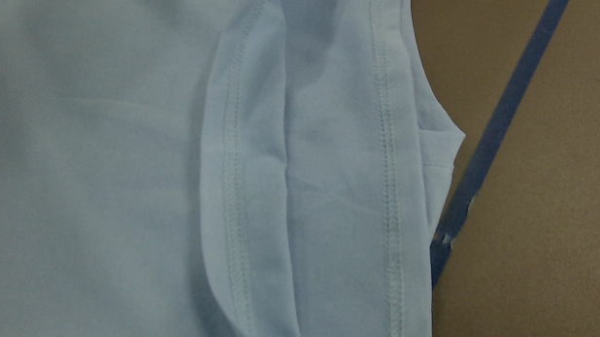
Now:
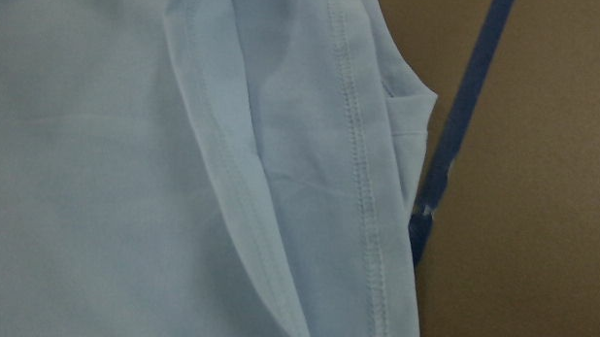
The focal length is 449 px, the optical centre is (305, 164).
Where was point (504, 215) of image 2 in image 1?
[518, 252]
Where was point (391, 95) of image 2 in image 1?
[422, 128]
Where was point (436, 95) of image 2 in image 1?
[464, 135]
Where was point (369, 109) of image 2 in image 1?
[401, 138]
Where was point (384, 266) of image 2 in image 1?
[404, 285]
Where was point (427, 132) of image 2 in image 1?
[453, 167]
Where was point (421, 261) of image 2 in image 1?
[437, 285]
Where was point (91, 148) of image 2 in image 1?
[127, 133]
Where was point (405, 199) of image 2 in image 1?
[429, 225]
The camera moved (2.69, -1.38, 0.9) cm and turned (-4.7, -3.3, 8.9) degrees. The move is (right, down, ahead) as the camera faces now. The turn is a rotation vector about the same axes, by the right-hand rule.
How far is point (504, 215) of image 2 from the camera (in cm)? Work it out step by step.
In image 1: (518, 252)
Lens distortion: small
Without the rotation = (518, 252) rotated by (4.7, 3.3, -8.9) degrees = (557, 180)
Parallax in x = 557 - 504 = 53 px
Pixels from centre = 557 - 305 = 252 px
Depth = (focal length * move right - pixels from centre * move ahead) / parallax = (449 * 2.69 - 252 * 0.9) / 53 = (1207.81 - 226.8) / 53 = 981.01 / 53 = 18.5 cm
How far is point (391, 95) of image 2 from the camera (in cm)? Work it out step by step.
In image 1: (422, 128)
Lens distortion: small
Without the rotation = (422, 128) rotated by (4.7, 3.3, -8.9) degrees = (441, 70)
Parallax in x = 441 - 391 = 50 px
Pixels from centre = 441 - 305 = 136 px
Depth = (focal length * move right - pixels from centre * move ahead) / parallax = (449 * 2.69 - 136 * 0.9) / 50 = (1207.81 - 122.4) / 50 = 1085.41 / 50 = 21.7 cm
